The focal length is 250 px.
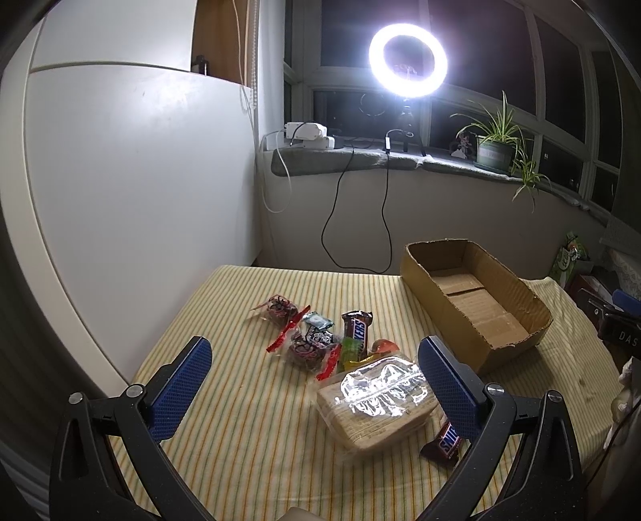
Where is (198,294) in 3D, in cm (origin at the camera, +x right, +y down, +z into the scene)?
(-20.6, 4.8, 39.3)

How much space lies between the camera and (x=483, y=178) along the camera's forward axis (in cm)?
59.2

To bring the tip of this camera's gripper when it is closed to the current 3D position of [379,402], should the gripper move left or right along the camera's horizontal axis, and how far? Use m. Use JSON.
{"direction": "right", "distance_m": 0.059}

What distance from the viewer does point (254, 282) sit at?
42.6cm

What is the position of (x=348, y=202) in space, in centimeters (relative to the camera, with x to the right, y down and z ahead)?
(9.1, -18.5, 68.7)

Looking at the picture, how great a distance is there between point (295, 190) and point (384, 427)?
642mm

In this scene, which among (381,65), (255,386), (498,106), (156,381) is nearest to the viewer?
(156,381)

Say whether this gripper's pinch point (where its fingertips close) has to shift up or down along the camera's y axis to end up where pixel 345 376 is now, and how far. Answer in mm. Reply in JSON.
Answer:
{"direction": "down", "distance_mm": 78}

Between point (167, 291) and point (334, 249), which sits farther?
point (334, 249)

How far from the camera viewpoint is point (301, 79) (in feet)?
3.516

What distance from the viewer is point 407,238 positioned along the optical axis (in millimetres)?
726

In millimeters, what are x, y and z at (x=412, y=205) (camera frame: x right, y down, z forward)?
(280, -180, 671)

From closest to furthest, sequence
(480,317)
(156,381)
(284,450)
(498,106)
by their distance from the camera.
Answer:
(156,381) → (284,450) → (480,317) → (498,106)

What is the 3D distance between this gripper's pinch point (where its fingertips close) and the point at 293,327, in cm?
18.8

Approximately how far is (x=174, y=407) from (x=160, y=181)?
0.350m

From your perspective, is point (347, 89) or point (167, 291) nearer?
point (167, 291)

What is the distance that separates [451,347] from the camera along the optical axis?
29.2cm

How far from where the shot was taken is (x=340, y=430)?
0.181 meters

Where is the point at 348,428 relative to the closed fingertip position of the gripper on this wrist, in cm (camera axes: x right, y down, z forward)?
(2.8, 10.5, 4.9)

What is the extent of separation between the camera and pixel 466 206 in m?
0.645

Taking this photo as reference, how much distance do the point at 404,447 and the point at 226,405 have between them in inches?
7.57

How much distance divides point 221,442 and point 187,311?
226 millimetres

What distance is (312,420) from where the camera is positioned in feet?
0.715

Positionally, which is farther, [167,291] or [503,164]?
[503,164]

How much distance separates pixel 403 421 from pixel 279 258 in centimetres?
68.2

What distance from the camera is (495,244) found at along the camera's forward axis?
0.688 metres

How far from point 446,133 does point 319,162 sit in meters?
1.023
